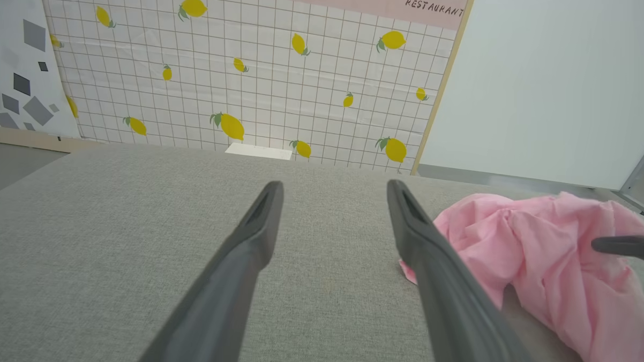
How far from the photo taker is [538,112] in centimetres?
98.4

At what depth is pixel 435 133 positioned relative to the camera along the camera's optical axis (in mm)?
1043

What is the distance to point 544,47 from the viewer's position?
0.856 m

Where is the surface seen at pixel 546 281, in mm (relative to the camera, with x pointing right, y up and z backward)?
(184, -83, -207)

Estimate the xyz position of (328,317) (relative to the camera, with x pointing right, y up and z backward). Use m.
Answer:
(0.005, -0.107, -0.206)

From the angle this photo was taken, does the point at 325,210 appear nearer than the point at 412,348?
No

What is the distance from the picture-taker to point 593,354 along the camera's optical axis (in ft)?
0.588

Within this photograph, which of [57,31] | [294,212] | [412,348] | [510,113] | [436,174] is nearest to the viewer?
[412,348]

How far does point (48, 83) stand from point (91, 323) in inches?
43.51

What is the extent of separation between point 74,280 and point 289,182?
0.236 meters

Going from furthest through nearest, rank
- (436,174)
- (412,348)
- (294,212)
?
(436,174), (294,212), (412,348)

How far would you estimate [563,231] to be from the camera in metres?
0.201

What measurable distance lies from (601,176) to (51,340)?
1.770m

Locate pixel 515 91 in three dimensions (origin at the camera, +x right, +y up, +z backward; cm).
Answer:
(73.1, 33.8, -94.3)

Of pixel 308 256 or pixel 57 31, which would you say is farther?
pixel 57 31

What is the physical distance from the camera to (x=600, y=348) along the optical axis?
0.176 metres

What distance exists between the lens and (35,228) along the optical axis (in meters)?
0.244

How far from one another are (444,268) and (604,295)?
0.747 feet

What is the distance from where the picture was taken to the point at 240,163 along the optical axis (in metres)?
0.400

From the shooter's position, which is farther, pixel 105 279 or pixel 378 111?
pixel 378 111

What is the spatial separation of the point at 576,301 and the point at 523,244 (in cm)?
5.2

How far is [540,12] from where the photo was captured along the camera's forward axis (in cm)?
79.8

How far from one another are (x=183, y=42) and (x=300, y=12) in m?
0.365
